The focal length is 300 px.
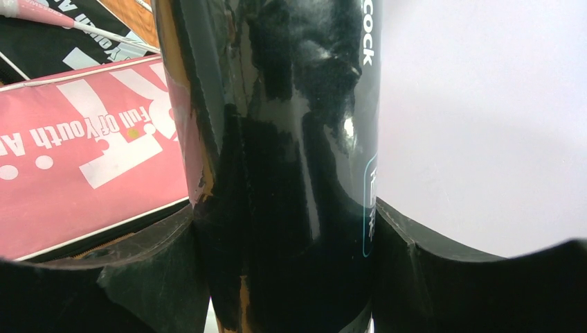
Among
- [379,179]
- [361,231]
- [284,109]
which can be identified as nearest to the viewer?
[284,109]

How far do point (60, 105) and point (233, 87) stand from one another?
283 mm

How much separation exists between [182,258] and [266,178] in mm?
46

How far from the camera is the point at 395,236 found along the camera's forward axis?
9.4 cm

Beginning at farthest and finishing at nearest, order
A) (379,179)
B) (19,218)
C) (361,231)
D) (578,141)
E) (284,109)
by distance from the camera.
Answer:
(379,179) > (578,141) > (19,218) > (361,231) > (284,109)

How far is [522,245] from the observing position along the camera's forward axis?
1.598 ft

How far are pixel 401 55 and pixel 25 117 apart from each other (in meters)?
0.569

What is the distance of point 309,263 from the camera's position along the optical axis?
8.7 centimetres

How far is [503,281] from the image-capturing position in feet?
0.156

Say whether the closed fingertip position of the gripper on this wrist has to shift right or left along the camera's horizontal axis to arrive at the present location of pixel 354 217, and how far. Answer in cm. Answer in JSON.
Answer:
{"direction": "right", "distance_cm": 2.5}

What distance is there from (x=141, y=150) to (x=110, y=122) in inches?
1.62

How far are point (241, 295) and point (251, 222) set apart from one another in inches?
1.11

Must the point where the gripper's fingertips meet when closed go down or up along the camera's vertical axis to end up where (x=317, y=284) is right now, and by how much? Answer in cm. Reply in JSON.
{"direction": "down", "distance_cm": 1.8}

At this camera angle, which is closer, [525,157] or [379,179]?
[525,157]

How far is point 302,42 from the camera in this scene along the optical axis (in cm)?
6.7

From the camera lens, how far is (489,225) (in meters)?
0.509

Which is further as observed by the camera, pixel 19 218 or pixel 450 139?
pixel 450 139

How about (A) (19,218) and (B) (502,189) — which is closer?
(A) (19,218)

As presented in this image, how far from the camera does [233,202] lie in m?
0.082

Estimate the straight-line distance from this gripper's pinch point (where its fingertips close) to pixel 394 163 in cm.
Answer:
48.8

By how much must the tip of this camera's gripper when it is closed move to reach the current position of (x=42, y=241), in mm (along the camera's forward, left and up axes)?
(86, 193, -43)

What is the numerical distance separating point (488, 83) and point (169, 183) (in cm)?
52.4

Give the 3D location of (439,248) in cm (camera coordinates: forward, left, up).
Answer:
(7.8, -3.9, -2.2)

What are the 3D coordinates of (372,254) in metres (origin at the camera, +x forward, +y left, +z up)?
(0.108, -0.030, -0.033)

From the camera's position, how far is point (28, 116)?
0.813 ft

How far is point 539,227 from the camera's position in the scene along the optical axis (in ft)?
1.555

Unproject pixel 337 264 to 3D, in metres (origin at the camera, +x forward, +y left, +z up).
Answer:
(0.091, -0.014, -0.030)
